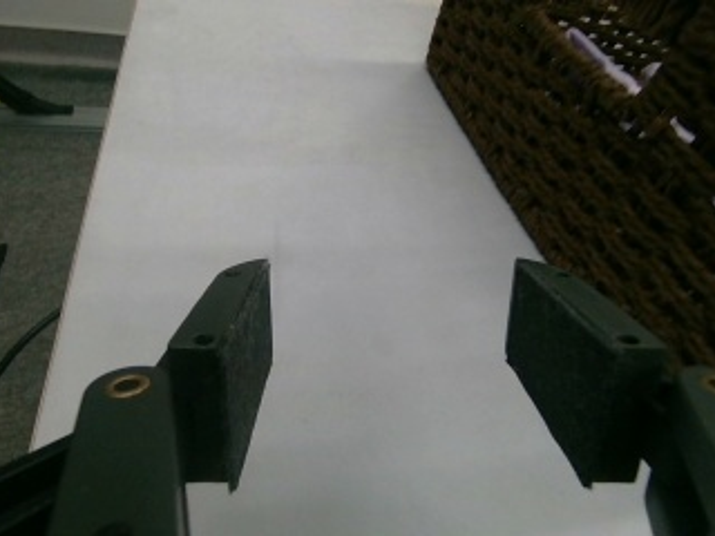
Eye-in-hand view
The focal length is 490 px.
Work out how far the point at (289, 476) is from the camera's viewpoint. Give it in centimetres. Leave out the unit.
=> 14.2
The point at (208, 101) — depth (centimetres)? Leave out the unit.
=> 25.8
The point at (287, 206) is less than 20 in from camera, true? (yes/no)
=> yes
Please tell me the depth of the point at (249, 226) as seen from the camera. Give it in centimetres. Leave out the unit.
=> 20.4
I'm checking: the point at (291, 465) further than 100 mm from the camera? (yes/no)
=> yes
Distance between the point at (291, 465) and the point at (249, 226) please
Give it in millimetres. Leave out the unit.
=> 101
